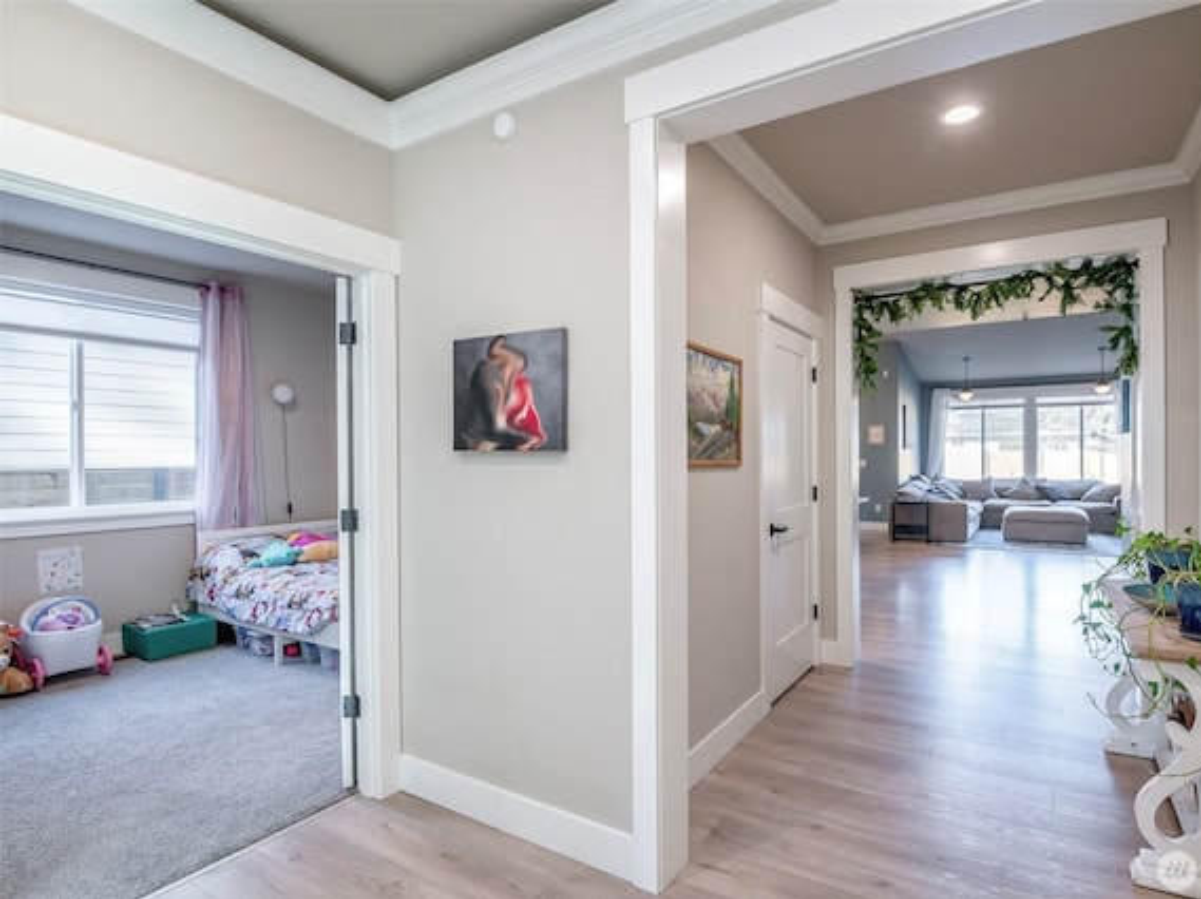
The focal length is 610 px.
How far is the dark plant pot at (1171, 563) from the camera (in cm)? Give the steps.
Edges: (1146, 565), (1189, 565)
Real size ≈ 15.2 cm
Size in pixels = 1189 − 1146 = 43 px
Distance from the camera = focal length × real size / size in pixels = 610 × 15.2 / 43 = 215.6 cm
